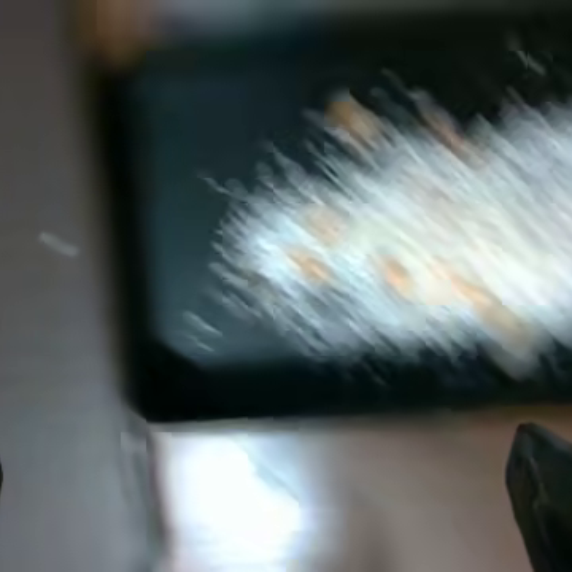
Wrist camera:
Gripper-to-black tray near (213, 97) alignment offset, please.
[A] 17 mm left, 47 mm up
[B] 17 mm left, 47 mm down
A
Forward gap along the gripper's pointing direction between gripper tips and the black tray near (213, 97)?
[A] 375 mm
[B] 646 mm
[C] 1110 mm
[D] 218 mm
D
